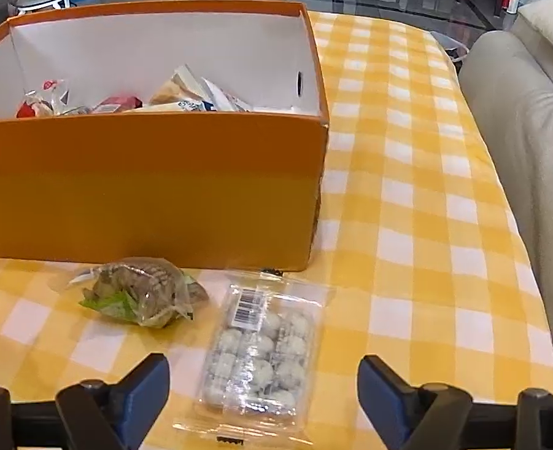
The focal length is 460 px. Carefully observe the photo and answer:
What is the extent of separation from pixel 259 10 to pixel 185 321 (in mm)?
273

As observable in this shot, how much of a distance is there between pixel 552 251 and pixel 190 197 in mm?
426

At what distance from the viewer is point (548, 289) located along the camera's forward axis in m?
0.45

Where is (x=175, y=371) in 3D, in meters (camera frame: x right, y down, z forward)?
(-0.055, 0.079, 0.238)

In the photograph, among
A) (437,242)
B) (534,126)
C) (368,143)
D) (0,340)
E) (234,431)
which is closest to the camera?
(234,431)

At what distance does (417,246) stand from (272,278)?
0.354 feet

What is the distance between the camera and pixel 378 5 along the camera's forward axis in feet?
7.04

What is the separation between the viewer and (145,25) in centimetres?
37.9

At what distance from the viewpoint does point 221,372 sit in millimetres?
225

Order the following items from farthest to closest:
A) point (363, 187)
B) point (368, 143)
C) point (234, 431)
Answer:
1. point (368, 143)
2. point (363, 187)
3. point (234, 431)

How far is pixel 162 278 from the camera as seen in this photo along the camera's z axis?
24.1cm

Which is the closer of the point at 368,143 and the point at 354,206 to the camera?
the point at 354,206

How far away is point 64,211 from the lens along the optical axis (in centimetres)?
25.9

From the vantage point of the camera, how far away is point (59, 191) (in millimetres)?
248

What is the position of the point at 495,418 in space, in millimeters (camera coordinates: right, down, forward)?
(45, 39, 81)

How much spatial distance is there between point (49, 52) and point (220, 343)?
0.34 meters

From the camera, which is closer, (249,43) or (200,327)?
(200,327)

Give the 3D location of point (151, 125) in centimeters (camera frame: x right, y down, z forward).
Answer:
(-6.2, -5.0, 22.1)

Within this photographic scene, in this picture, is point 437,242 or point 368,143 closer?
point 437,242

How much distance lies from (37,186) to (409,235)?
251mm

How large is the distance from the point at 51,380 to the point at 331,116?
340mm

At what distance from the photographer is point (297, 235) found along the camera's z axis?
27.3cm

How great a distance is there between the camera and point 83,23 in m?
0.37
